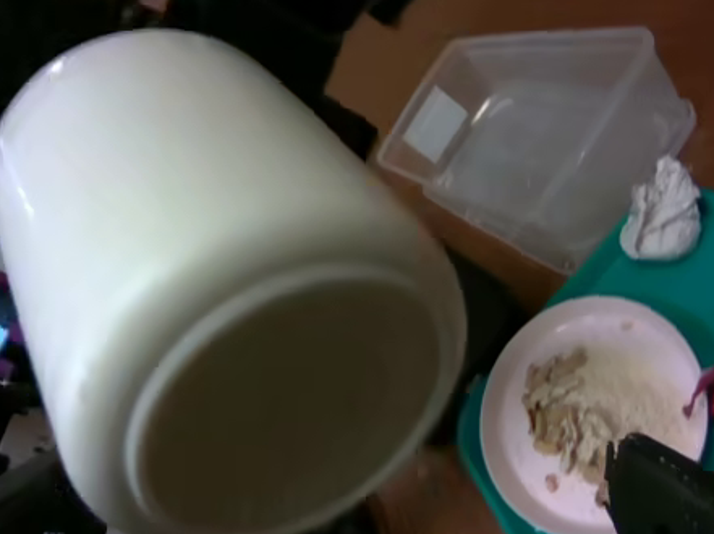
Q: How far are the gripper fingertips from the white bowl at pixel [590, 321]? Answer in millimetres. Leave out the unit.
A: 400
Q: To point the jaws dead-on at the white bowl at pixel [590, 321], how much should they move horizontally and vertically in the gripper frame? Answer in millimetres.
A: 192 to the right, 154 down
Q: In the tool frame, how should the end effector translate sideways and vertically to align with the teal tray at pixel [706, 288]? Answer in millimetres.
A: 255 to the right, 104 down
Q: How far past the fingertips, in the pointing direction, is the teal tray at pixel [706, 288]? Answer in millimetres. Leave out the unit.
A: 276
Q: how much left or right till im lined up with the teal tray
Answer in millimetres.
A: 255 to the right
